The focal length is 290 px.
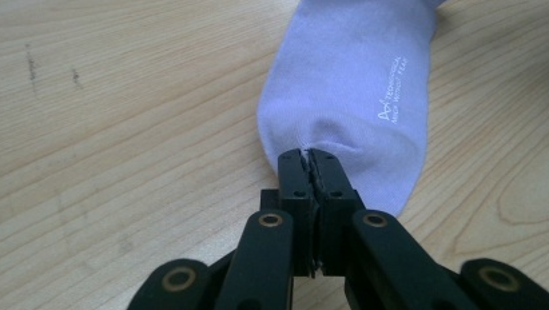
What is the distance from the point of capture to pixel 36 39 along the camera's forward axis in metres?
0.171

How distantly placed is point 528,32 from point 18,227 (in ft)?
0.940

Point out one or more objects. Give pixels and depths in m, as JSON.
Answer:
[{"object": "lilac sock", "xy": [355, 83], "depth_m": 0.138}]

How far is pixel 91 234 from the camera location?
12.2 centimetres

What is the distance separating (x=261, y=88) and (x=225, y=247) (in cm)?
8.3

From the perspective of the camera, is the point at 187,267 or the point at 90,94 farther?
the point at 90,94

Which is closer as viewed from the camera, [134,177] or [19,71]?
[134,177]

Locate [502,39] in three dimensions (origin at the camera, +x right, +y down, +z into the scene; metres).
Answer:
(0.136, -0.069, 0.171)

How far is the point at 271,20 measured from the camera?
178 mm

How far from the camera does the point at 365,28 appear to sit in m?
0.154

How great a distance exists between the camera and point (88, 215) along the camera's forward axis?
0.411ft

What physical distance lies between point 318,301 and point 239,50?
0.135m

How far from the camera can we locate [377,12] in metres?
0.162

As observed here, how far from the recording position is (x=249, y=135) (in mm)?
143

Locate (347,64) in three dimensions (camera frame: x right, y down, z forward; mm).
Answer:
(36, -44, 142)

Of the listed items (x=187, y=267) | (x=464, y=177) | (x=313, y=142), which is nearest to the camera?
(x=187, y=267)

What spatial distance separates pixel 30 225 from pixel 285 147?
0.375 feet

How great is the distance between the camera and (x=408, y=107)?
0.439ft
